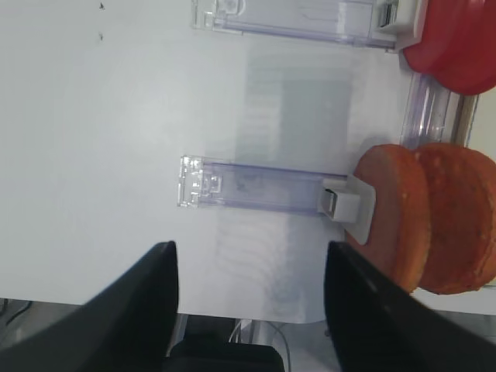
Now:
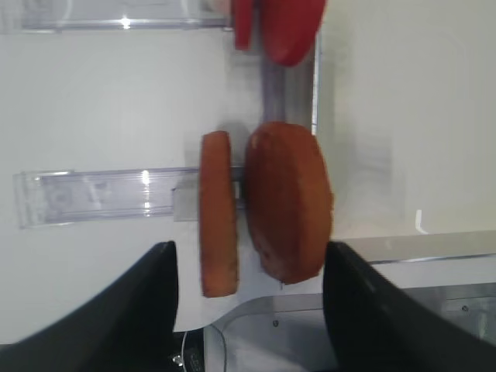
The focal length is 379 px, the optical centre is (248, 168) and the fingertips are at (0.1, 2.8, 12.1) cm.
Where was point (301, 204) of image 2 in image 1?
[491, 222]
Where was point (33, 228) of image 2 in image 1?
[187, 207]
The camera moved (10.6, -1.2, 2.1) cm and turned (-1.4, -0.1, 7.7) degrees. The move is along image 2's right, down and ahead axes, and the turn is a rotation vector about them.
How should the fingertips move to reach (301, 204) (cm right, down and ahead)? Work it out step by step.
Match in image 1: (491, 222)
Lens distortion: small
Corrected for the turn = (491, 222) rotated by (1.4, 0.1, -7.7) degrees = (496, 180)
Shift in x = 496 - 301 = 195 px
Pixels from centre = 496 - 248 = 248 px
Depth = (focal length * move right - pixels from centre * move ahead) / shift = (379 * 10.6 - 248 * 2.1) / 195 = (4017.4 - 520.8) / 195 = 3496.6 / 195 = 17.9 cm
Right of the camera = (x - centre x) * depth / focal length = (301 - 248) * 17.9 / 379 = 2.5 cm
Down from the camera = (y - centre y) * depth / focal length = (204 - 168) * 17.9 / 379 = 1.7 cm
From the fingertips = (right, down, depth) - fingertips = (2.5, 1.7, 17.9) - (0.1, 2.8, 12.1) = (2.4, -1.1, 5.8) cm
Between the fingers? no
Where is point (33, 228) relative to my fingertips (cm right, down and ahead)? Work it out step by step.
Match in image 1: (187, 207)
Lens distortion: small
Corrected for the turn = (187, 207) rotated by (1.4, 0.1, -7.7) degrees = (193, 205)
Shift in x = 193 - 33 = 160 px
Pixels from centre = 193 - 248 = -55 px
Depth = (focal length * move right - pixels from centre * move ahead) / shift = (379 * 10.6 - (-55) * 2.1) / 160 = (4017.4 - (-115.5)) / 160 = 4132.9 / 160 = 25.8 cm
Right of the camera ~ -14.4 cm
Down from the camera ~ 4.0 cm
From the fingertips = (right, down, depth) - fingertips = (-14.4, 4.0, 25.8) - (0.1, 2.8, 12.1) = (-14.5, 1.2, 13.7) cm
Between the fingers? no
